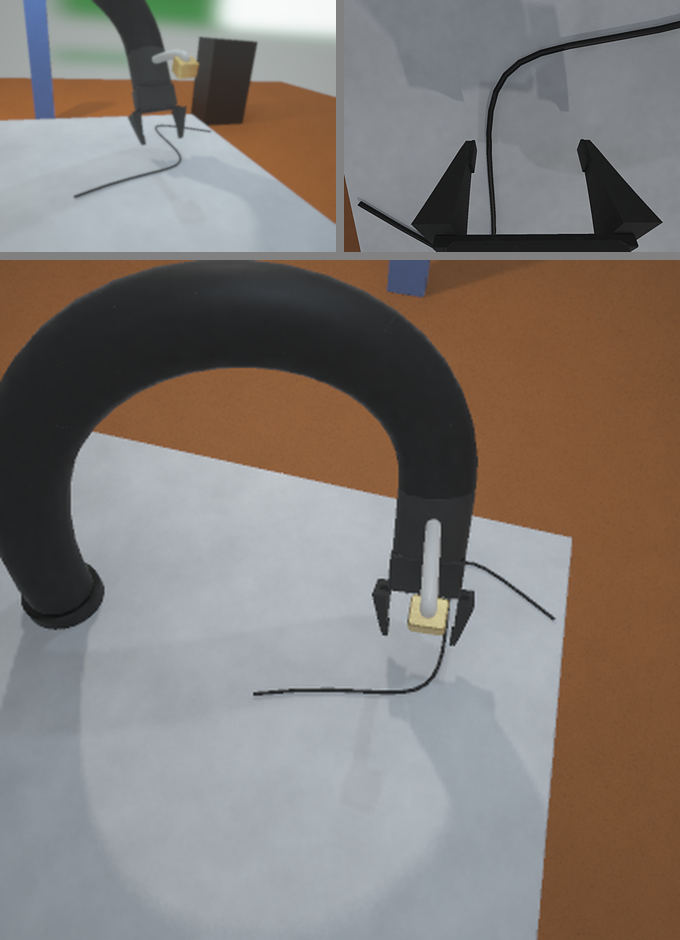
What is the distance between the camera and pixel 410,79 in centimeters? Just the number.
16.1
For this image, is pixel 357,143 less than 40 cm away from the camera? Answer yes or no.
yes
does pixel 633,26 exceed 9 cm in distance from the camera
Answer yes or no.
yes
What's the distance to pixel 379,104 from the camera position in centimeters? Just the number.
16.9
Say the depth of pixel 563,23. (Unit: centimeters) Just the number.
14.0
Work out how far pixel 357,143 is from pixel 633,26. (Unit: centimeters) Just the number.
22.8
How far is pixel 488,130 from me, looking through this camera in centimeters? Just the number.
16.4
